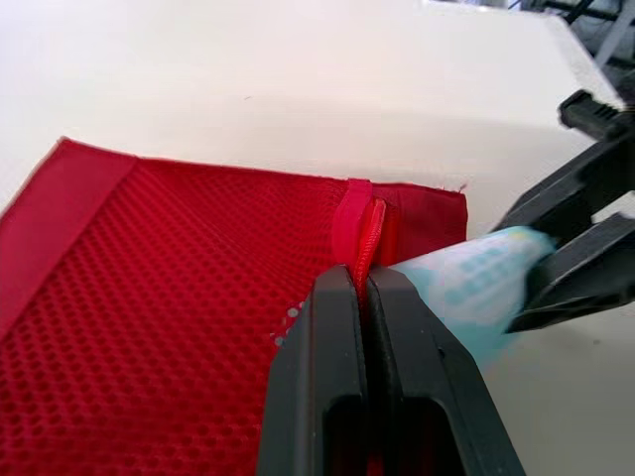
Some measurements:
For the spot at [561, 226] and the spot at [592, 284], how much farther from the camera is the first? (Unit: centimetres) 2.3
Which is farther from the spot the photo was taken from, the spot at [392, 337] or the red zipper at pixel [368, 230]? red zipper at pixel [368, 230]
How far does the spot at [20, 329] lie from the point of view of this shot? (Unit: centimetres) 12.5
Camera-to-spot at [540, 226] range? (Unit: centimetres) 12.5
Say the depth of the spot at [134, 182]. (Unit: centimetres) 16.7
